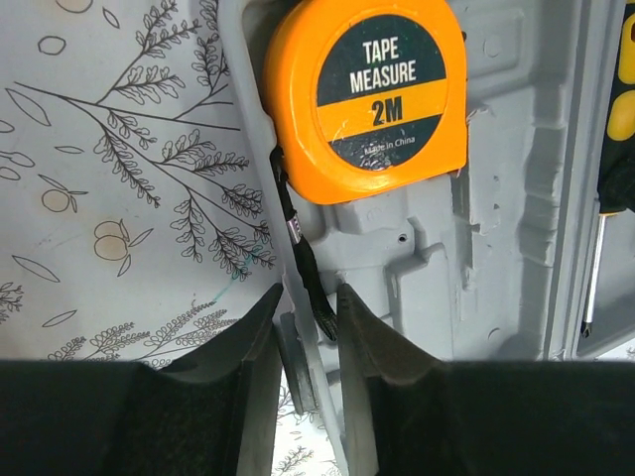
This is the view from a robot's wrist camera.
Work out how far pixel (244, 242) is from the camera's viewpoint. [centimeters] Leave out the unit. 13.7
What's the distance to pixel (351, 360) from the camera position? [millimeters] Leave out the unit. 86
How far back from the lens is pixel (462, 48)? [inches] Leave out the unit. 4.3
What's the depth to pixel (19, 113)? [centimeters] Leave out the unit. 10.0
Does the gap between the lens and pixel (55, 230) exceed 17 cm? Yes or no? no
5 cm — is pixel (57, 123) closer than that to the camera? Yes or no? no
